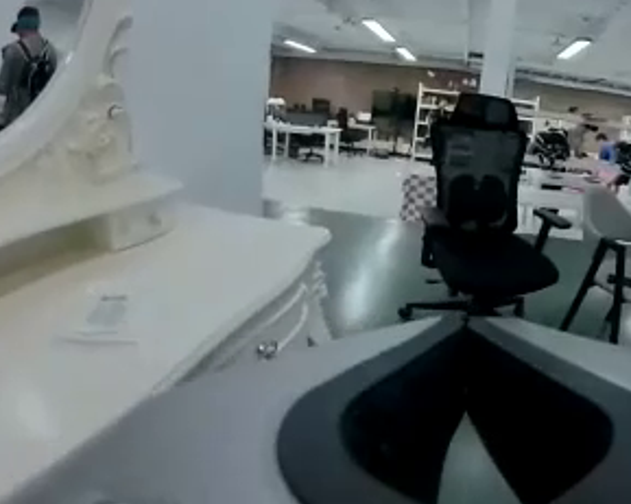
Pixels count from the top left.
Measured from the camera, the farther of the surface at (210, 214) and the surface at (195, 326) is the surface at (210, 214).
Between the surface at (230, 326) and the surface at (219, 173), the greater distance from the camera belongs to the surface at (219, 173).
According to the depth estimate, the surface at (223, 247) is 71 cm from the camera.
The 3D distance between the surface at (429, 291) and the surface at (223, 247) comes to 160 cm.
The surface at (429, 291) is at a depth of 203 cm.
